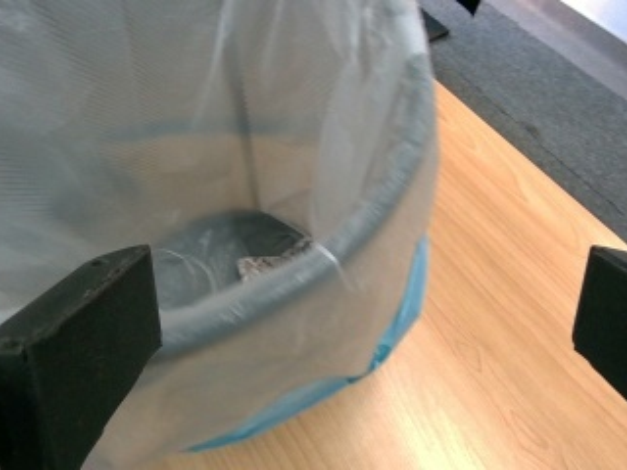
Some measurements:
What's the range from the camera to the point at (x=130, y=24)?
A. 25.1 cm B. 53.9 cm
A
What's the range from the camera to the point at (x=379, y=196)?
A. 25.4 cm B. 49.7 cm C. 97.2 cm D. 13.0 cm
D
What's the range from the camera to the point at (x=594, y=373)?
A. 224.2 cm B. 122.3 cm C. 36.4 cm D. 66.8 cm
C
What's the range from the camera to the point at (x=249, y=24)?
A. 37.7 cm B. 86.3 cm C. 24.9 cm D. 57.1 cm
C
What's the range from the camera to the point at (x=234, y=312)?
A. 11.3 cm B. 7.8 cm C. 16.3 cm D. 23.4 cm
A
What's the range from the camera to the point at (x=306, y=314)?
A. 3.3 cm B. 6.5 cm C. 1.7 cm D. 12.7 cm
D
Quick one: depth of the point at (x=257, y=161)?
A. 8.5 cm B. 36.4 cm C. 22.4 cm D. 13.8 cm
B
